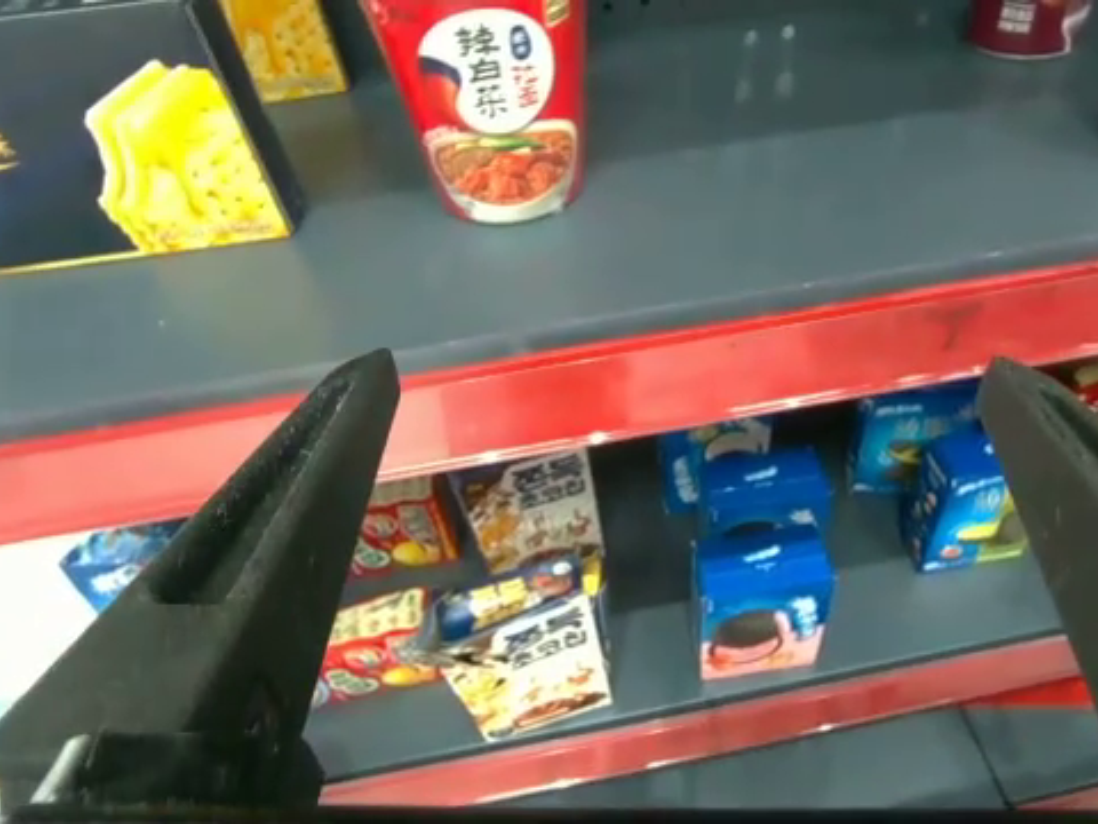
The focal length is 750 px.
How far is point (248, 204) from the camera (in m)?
0.326
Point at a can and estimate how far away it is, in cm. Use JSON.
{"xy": [483, 56], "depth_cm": 27.2}
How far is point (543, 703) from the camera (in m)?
0.548
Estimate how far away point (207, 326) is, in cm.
30.2
